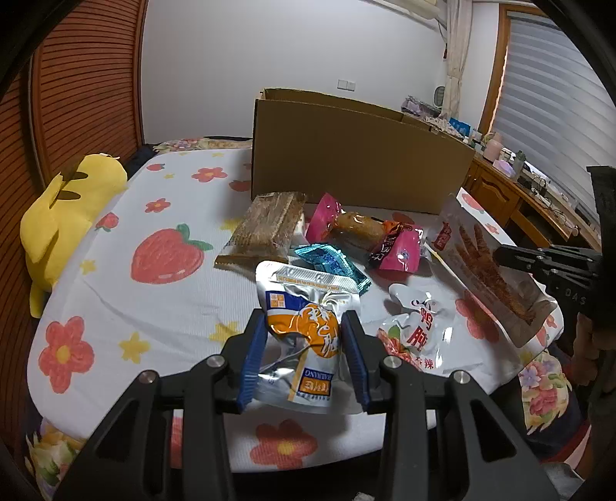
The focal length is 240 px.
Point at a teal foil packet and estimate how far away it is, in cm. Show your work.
Pixel: (326, 258)
Endpoints: (303, 246), (370, 284)
Apparent size = √((370 - 303)² + (284 - 246)²) = 77 px
Physical size ≈ 6.7 cm
Depth = focal length · physical size / apparent size = 240 · 6.7 / 77 = 20.9 cm
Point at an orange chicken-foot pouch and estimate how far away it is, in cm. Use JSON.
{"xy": [304, 369], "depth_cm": 9.6}
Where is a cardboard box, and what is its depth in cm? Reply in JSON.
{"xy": [373, 155], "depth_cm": 24.9}
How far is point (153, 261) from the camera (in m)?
0.18
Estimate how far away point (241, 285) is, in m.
0.18
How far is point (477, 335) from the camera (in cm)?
17.1
